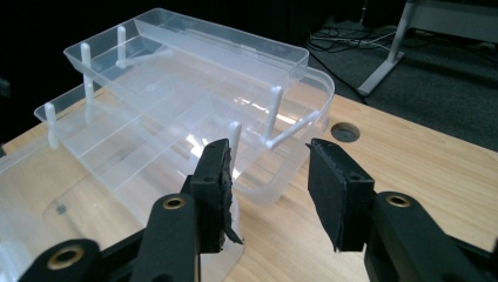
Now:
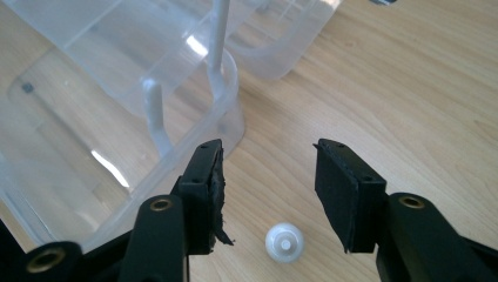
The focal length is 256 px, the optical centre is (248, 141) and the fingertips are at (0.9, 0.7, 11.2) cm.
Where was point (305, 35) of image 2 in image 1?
[293, 168]
